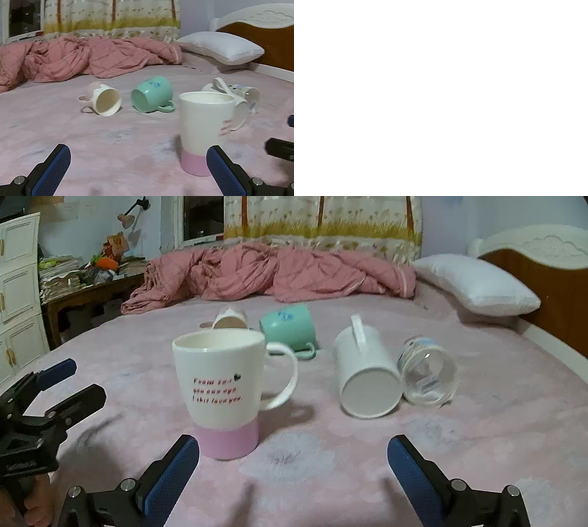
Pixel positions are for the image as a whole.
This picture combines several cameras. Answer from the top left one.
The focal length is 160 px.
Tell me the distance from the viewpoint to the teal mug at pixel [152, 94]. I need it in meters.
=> The depth is 0.415 meters.
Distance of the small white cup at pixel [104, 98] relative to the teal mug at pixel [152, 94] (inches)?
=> ~5.2 inches
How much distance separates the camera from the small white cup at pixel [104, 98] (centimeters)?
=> The depth is 43.2 centimeters.
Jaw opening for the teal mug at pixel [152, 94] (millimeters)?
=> Probably around 118 millimeters.
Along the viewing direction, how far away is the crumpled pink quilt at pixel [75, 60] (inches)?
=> The camera is 36.8 inches from the crumpled pink quilt at pixel [75, 60].
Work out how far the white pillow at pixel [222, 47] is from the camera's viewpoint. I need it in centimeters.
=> The depth is 84.3 centimeters.
